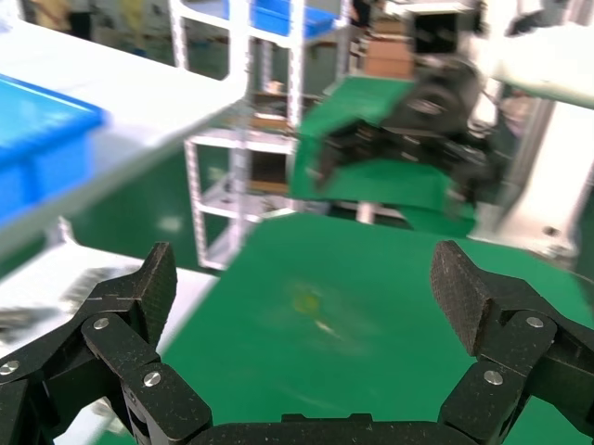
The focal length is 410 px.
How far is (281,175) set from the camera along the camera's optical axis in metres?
1.900

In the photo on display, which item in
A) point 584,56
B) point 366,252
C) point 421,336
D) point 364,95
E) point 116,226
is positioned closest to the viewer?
point 584,56

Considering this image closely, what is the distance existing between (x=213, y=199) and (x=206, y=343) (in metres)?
1.484

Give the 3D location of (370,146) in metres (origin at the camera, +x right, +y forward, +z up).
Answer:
(0.060, 0.337, 0.063)

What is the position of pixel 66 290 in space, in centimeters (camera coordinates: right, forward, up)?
(-46.3, 77.9, -13.7)

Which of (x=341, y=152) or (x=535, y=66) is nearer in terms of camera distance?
(x=341, y=152)

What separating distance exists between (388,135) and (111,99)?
1.338ft

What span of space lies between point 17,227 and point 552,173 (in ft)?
6.469

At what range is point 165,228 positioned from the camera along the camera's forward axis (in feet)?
7.964

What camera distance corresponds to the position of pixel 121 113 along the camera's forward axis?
0.512 metres

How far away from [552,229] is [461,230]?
0.720 metres

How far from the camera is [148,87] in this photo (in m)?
0.598

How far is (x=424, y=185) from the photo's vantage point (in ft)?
4.657

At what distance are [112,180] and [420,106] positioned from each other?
0.933 feet

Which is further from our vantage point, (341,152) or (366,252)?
(366,252)

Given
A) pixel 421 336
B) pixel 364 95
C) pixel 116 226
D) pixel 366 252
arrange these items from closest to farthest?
pixel 421 336 < pixel 366 252 < pixel 364 95 < pixel 116 226

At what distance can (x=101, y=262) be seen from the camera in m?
0.860

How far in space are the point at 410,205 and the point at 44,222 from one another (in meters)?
1.308

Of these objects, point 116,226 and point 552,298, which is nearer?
point 552,298

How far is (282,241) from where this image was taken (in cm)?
77.5

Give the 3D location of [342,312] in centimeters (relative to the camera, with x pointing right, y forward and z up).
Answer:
(6.7, 61.6, -13.7)

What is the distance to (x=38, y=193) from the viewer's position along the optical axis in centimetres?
29.7

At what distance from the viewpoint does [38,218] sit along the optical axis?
298 millimetres
